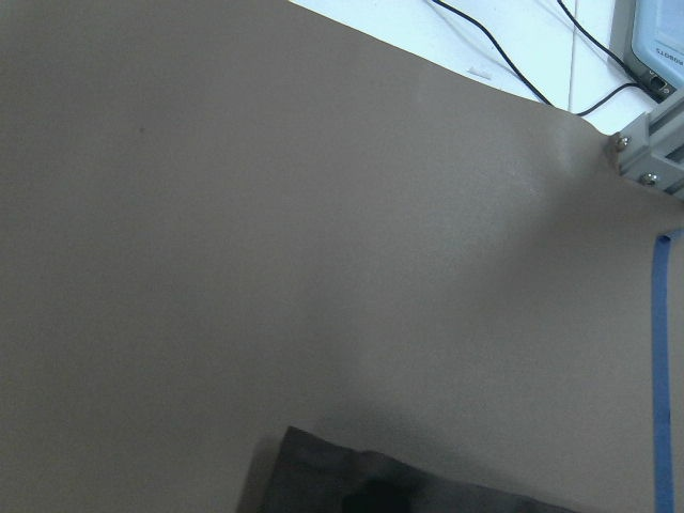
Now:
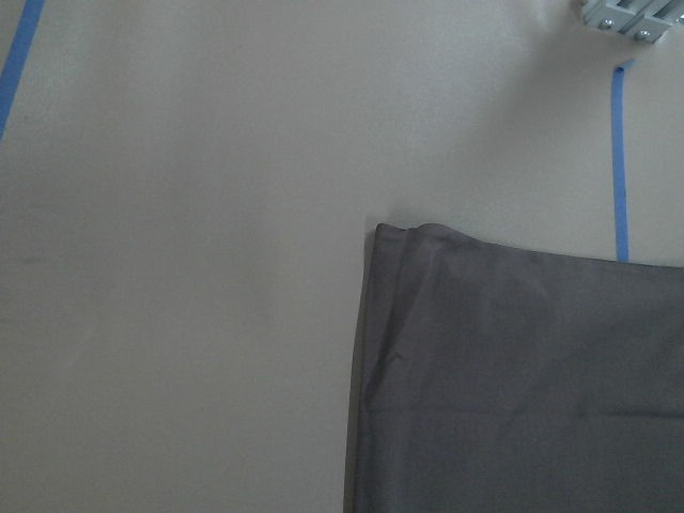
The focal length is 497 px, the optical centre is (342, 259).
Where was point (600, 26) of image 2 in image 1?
[640, 180]
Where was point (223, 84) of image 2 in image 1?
[100, 177]
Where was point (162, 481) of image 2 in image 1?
out of view
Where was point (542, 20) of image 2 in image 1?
[564, 162]
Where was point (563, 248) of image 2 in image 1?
[573, 496]
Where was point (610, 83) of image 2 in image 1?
[652, 256]
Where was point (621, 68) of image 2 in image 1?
[667, 238]
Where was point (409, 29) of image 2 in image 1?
[386, 146]
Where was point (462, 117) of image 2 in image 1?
[440, 271]
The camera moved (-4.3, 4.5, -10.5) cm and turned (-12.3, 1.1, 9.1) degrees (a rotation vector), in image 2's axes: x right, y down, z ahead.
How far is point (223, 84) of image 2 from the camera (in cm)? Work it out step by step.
Match in image 1: (100, 177)
Lens distortion: small
Without the rotation = (100, 177) rotated by (12.3, -1.1, -9.1) degrees = (56, 105)
Shift in x = 56 - 223 = -167 px
Pixels from centre = 56 - 342 = -286 px
Depth = (focal length * move right - pixels from centre * move ahead) / shift = (497 * (-4.3) - (-286) * (-10.5)) / (-167) = (-2137.1 - 3003) / (-167) = -5140.1 / (-167) = 30.8 cm
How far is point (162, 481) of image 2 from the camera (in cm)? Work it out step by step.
Match in image 1: out of view, so can't triangulate
Depth ~ 25.0 cm
